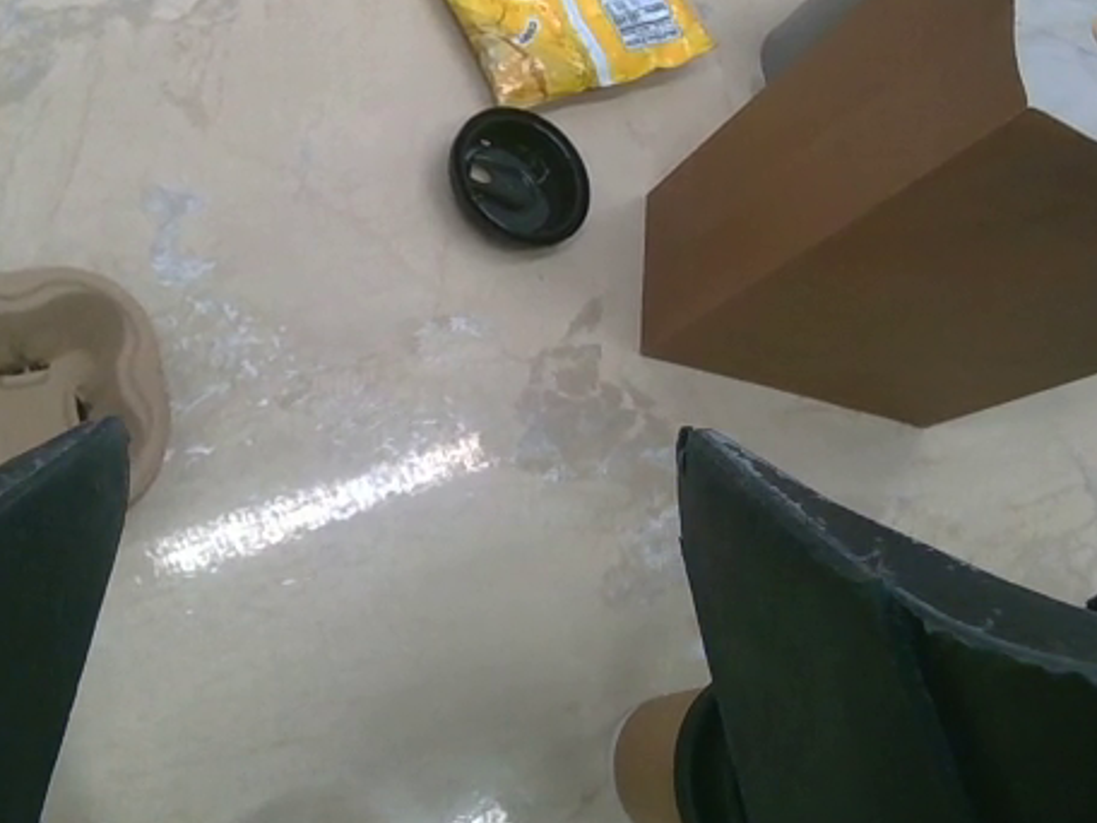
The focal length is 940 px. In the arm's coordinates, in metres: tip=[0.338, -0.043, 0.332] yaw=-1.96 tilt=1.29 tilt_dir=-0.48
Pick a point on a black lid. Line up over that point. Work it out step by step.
Black lid: pixel (516, 172)
Spot straight below the gripper: (216, 621)
Offset right in the image ≈ 0.151 m
Offset up in the image ≈ 0.259 m
Image right, in the arm's axes = (cos(yaw), sin(yaw)) = (cos(-1.96), sin(-1.96)) = (-0.379, -0.925)
Image up, in the arm's axes = (-sin(yaw), cos(yaw)) = (0.925, -0.379)
Move = offset right * image right + offset up * image up = 0.151 * (-0.379, -0.925) + 0.259 * (0.925, -0.379) = (0.182, -0.238) m
Goal = tip + move = (0.338, -0.043) + (0.182, -0.238) = (0.520, -0.281) m
Distance to move = sqrt(0.182^2 + (-0.238)^2) = 0.300 m
Lined up already (within 0.02 m)? 0.300 >= 0.02, so no
